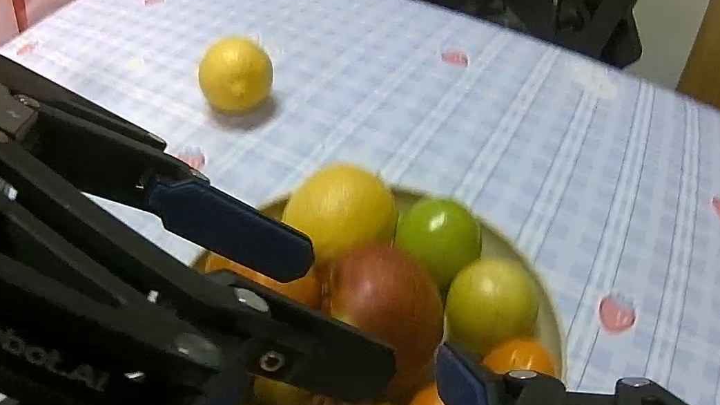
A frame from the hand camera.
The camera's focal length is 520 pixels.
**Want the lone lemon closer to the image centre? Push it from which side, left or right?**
left

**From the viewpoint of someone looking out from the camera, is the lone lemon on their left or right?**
left

